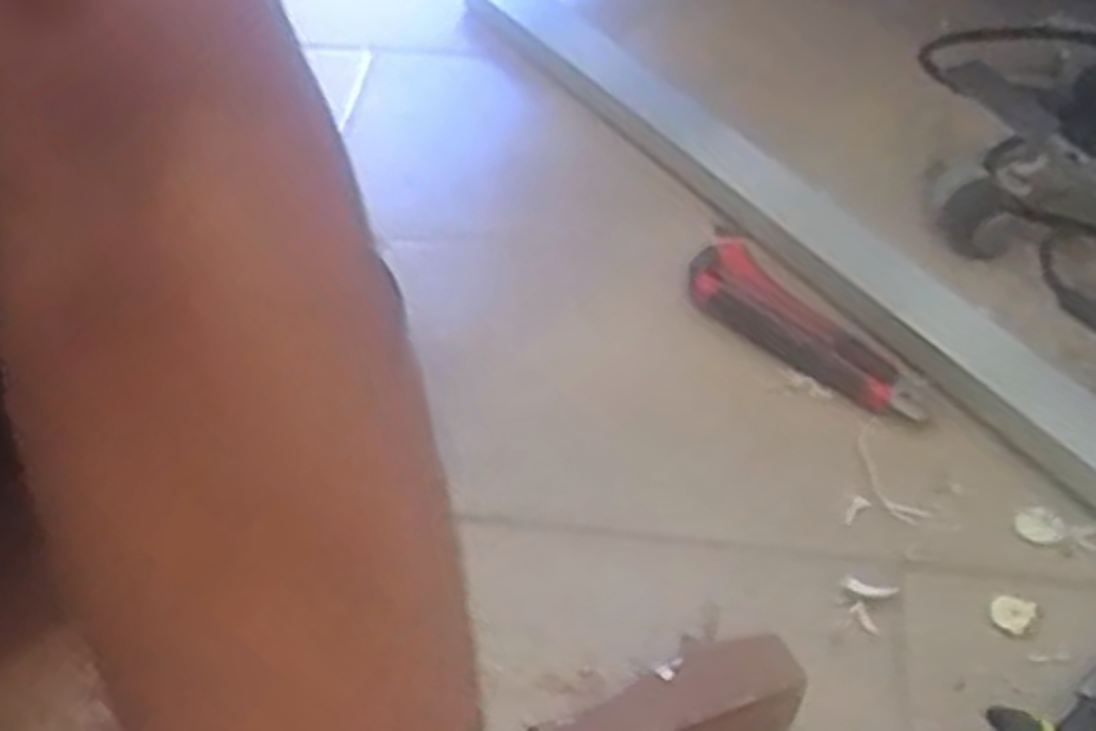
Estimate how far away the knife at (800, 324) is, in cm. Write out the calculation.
Edge pixels: (701, 249), (921, 424)
Actual size parallel to the image plane ~ 14.8 cm
Apparent size = sqrt((921 - 701)**2 + (424 - 249)**2) = 281 px
Focal length ~ 1250 px
Depth = focal length * actual size / apparent size = 1250 * 14.8 / 281 = 65.8 cm
